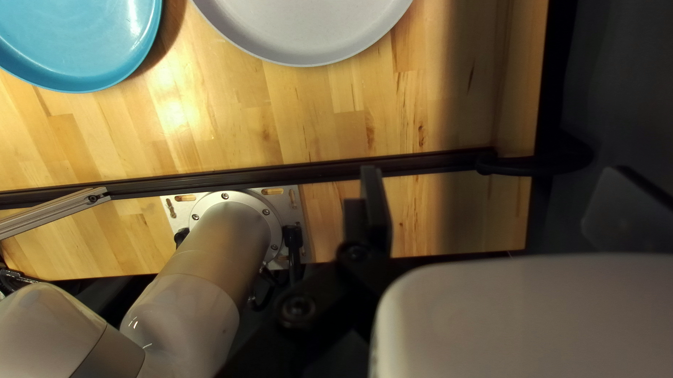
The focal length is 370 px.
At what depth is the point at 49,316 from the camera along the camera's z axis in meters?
0.232

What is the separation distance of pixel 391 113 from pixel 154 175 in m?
0.313

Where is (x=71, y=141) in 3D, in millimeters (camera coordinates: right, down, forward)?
(-331, -58, 471)

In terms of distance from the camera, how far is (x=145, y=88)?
43.3 cm

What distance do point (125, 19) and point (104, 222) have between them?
0.928 ft

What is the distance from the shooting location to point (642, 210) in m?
0.120

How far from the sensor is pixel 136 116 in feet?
1.476

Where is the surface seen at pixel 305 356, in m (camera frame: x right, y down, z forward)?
(-0.007, 0.041, 0.089)

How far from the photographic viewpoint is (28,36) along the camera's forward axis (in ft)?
1.356

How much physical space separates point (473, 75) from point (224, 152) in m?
0.302

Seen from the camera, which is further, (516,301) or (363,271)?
(363,271)

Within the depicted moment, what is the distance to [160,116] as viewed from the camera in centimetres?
44.7

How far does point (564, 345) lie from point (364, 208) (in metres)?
0.071

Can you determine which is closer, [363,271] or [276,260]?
[363,271]

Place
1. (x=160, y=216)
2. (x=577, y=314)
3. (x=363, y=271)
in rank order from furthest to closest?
(x=160, y=216) → (x=363, y=271) → (x=577, y=314)

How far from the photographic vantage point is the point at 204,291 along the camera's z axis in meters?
0.337

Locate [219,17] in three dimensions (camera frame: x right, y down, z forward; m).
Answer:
(-0.116, -0.175, 0.382)

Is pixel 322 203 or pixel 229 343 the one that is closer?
pixel 229 343

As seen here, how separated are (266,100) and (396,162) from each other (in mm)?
170

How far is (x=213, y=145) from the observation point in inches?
18.09

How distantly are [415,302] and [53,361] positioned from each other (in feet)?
0.823

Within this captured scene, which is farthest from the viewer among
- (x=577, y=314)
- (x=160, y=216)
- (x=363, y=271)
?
(x=160, y=216)

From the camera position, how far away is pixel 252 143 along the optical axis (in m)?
0.454
